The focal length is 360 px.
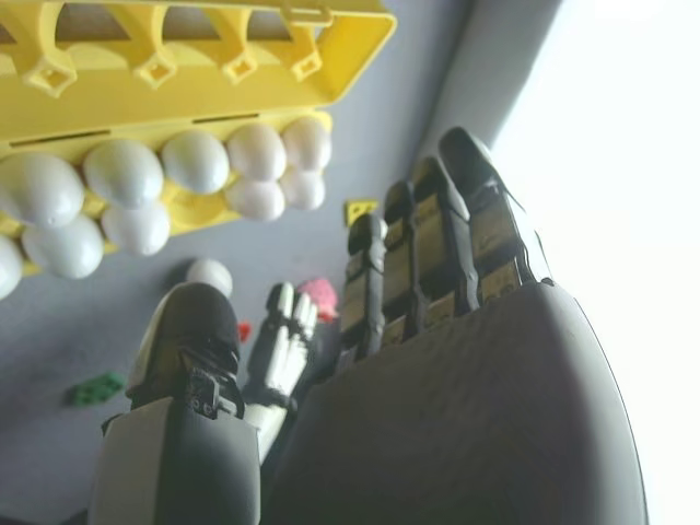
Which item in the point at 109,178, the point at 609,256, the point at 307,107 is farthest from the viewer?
the point at 609,256

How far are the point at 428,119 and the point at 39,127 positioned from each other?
1.181 ft

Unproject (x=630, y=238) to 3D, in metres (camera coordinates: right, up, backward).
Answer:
(0.252, 0.039, -0.352)

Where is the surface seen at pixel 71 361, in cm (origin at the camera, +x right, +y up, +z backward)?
(-29.7, -8.1, -34.8)

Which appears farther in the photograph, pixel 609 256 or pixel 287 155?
pixel 609 256

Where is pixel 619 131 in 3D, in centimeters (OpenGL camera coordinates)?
(21.0, 12.6, -30.6)

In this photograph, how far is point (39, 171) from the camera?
18.4 cm

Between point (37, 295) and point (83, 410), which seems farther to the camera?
point (83, 410)

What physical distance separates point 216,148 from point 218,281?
0.163 meters

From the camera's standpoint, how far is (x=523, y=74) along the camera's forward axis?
1.075ft

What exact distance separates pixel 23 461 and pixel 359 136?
1.759 feet

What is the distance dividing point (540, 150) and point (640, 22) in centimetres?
12.4

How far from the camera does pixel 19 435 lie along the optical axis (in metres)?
0.374

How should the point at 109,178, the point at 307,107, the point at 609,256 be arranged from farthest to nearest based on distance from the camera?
1. the point at 609,256
2. the point at 307,107
3. the point at 109,178

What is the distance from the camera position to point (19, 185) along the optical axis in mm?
179

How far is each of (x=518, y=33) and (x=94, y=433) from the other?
65.8cm

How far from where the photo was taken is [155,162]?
222 mm

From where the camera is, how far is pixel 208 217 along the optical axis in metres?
0.298

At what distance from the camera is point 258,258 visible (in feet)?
1.369

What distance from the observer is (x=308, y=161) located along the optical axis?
0.282 m

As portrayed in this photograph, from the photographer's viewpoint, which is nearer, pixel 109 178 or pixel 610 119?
pixel 109 178

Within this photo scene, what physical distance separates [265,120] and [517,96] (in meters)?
0.236

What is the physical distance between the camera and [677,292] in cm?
34.9
